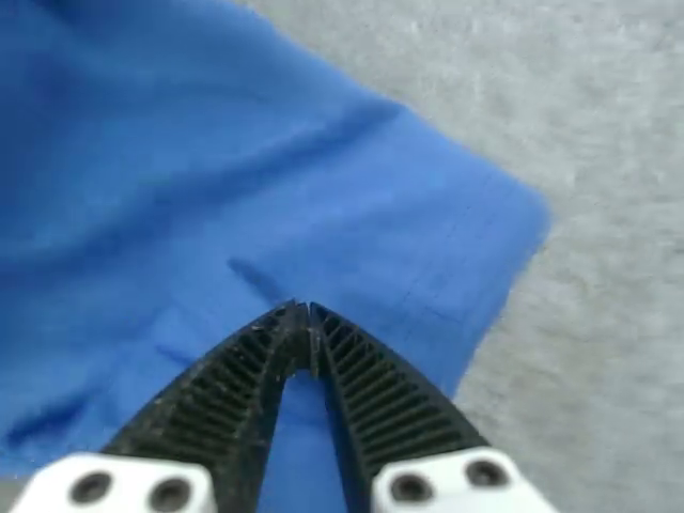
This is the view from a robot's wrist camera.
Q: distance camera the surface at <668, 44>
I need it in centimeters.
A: It's 17.8 cm away.
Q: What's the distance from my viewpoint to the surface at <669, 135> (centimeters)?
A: Roughly 18.2 cm.
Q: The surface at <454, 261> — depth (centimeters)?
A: That's 16.8 cm.
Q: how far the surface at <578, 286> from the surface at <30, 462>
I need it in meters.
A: Just about 0.197 m.
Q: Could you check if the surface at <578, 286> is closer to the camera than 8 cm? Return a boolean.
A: False
